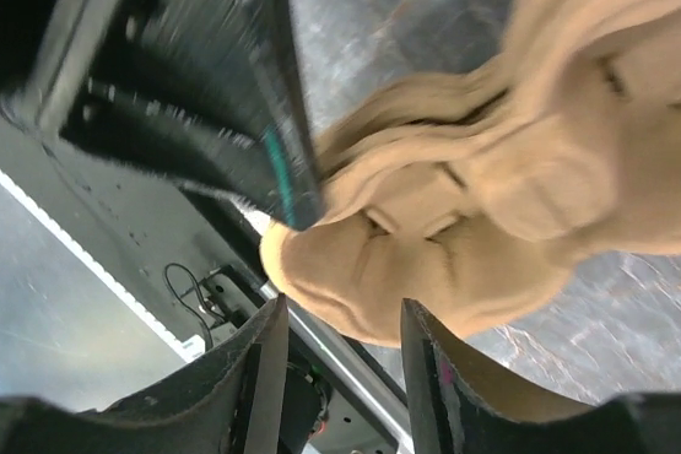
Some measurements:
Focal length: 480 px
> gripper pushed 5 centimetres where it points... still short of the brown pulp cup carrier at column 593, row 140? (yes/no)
No
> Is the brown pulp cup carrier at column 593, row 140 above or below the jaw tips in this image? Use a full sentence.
In the image, the brown pulp cup carrier at column 593, row 140 is above the jaw tips.
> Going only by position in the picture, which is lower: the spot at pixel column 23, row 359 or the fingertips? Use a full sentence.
In the picture, the spot at pixel column 23, row 359 appears lower than the fingertips.
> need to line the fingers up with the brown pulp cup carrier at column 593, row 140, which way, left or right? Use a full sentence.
Aligning the TCP with the brown pulp cup carrier at column 593, row 140 requires a shift to the right.
